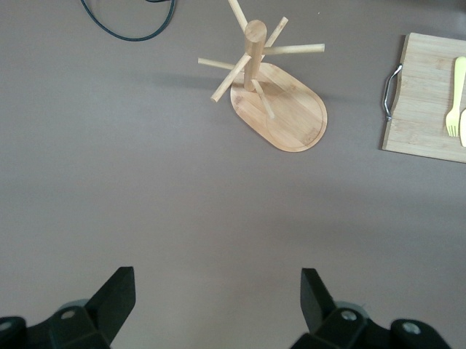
Q1. How far does the wooden post at [256, 29] sit to either side of the jaws in cm? Round it.
A1. right 3 cm

Q2. In the picture from the camera on the wrist, what's the up/down difference between the wooden post at [256, 29] and the gripper's direction line in cm? Round it.
A2. up 21 cm

Q3. How far should I advance the hand so its fingertips are level with the wooden post at [256, 29] in cm? Round it.
A3. about 16 cm

